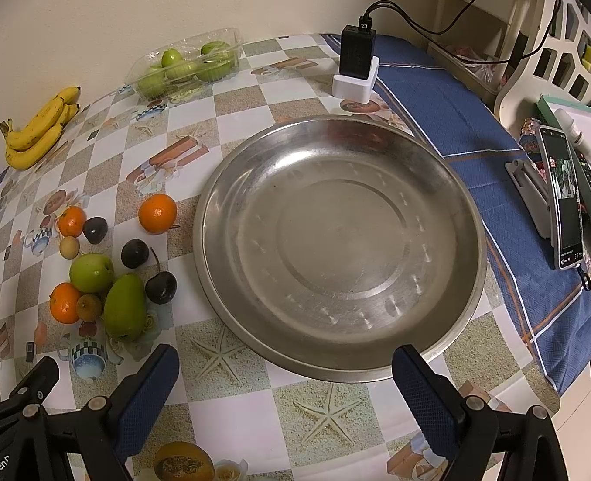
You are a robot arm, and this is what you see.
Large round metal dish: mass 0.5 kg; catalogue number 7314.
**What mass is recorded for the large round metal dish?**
The recorded mass of the large round metal dish is 0.5 kg.

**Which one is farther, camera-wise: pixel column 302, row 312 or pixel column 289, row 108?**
Pixel column 289, row 108

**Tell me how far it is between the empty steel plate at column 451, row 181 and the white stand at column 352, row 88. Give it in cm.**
17.6 centimetres

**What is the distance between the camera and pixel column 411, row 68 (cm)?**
37.0 centimetres

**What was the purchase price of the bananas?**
The photo cannot show that.

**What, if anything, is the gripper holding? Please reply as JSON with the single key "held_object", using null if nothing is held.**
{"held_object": null}

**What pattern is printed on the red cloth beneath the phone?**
The cloth beneath the phone is blue rather than red, and it has stripes.

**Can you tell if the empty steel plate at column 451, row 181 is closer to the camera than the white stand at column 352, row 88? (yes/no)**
Yes

